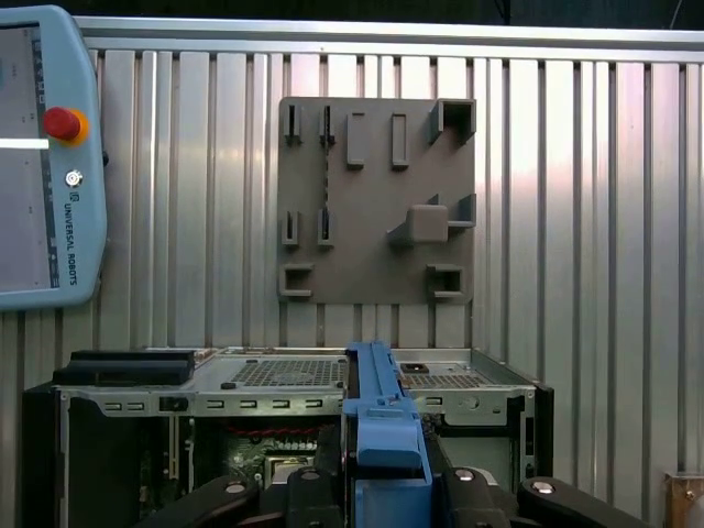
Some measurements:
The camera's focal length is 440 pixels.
What is the depth value of the point at 339,396? A rough figure will do.
Answer: 29 cm
What is the depth value of the control tablet near 44,165? A rough figure will do.
Answer: 42 cm
What is the depth value of the point at 129,447? A rough figure will do.
Answer: 42 cm
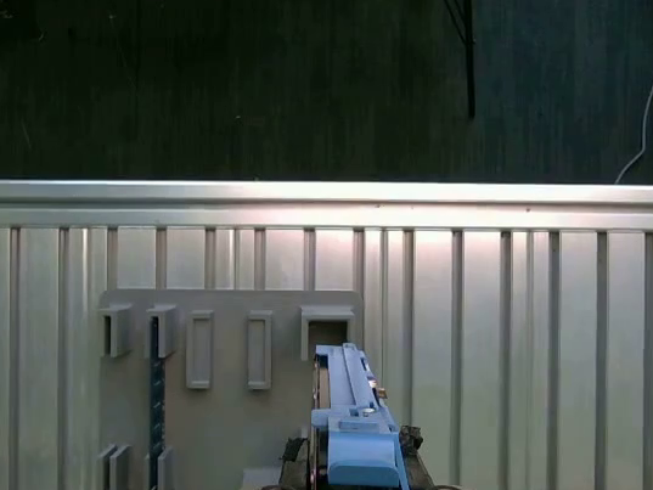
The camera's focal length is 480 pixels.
What is the depth value of the point at 331,403? A rough figure will do.
Answer: 17 cm
What is the depth value of the disk near 345,378? A rough figure will do.
Answer: 20 cm
What is the depth value of the point at 159,248? A rough figure will do.
Answer: 39 cm
